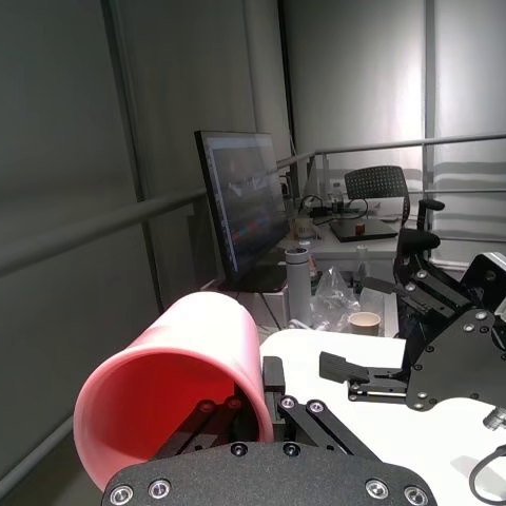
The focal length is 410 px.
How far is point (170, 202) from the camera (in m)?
1.109
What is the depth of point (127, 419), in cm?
16.5
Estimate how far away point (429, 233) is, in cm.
272.5
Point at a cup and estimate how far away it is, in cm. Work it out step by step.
Pixel: (364, 322)
Endpoints: (349, 324), (378, 324)
Span in the image = 378 - 349 = 29 px
True span ≈ 6.7 cm
Distance = focal length × true span / span in the image = 410 × 6.7 / 29 = 94.7 cm
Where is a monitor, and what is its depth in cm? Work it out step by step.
Pixel: (237, 160)
Endpoints: (232, 133), (259, 259)
Span in the image = √((259 - 232)² + (259 - 133)²) = 129 px
True span ≈ 36.2 cm
Distance = focal length × true span / span in the image = 410 × 36.2 / 129 = 115.1 cm
